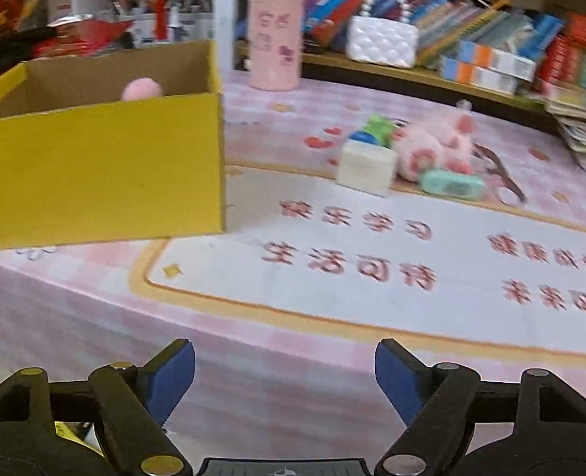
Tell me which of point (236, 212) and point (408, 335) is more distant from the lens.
point (236, 212)
